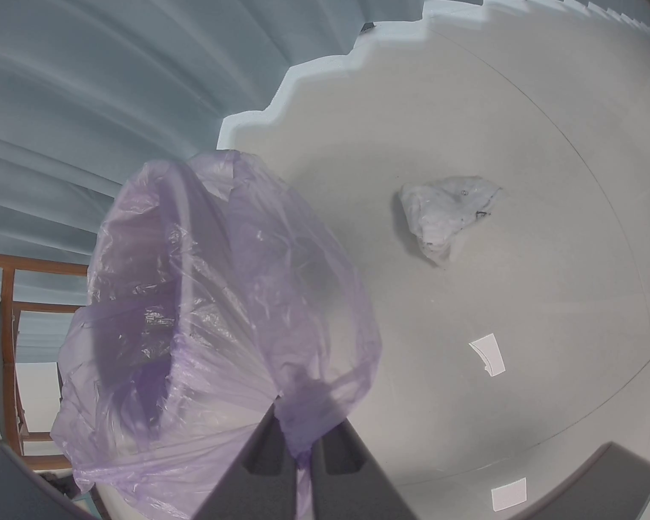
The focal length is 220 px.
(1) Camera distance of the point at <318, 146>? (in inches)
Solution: About 14.7in.
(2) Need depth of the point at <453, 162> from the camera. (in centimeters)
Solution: About 28.1cm.
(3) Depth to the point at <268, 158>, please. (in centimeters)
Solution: About 41.5cm.
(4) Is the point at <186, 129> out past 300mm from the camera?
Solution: Yes.
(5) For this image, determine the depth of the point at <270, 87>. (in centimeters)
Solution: About 39.6cm.
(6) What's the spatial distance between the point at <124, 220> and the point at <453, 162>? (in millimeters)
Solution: About 408mm.
